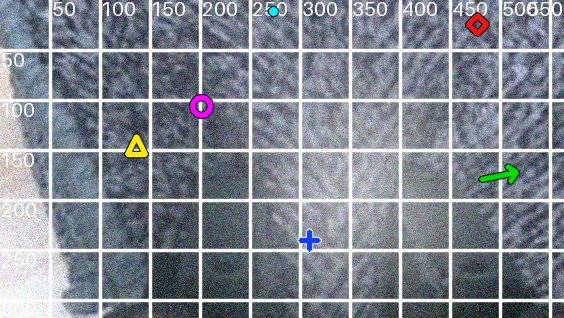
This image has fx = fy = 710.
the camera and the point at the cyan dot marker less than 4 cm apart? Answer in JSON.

{"result": false}

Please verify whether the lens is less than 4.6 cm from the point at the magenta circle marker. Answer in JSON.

{"result": false}

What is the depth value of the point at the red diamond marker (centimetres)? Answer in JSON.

{"result_cm": 10.6}

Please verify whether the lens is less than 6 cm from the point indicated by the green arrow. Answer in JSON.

{"result": false}

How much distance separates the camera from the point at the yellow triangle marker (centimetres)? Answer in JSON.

{"result_cm": 9.9}

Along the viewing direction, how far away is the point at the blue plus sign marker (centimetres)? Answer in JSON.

{"result_cm": 9.4}

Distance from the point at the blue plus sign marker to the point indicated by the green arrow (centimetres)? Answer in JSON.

{"result_cm": 3.1}

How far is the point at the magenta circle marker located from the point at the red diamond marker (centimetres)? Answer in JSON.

{"result_cm": 4.2}

